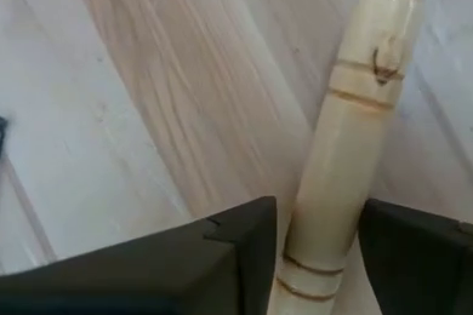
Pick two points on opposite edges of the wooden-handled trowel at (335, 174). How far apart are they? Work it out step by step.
Actual span ~ 1.7 cm
Endpoints: (304, 165), (372, 185)
Span in pixels = sqrt((372 - 304)**2 + (185 - 165)**2) = 71 px
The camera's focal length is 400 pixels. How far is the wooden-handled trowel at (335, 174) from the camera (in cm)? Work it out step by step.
Depth = focal length * actual span / span in pixels = 400 * 1.7 / 71 = 9.6 cm
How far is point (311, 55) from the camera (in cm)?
11.3
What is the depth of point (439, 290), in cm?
6.6
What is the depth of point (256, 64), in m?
0.11
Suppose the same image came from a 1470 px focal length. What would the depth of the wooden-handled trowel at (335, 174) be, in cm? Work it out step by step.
Depth = focal length * actual span / span in pixels = 1470 * 1.7 / 71 = 35.2 cm
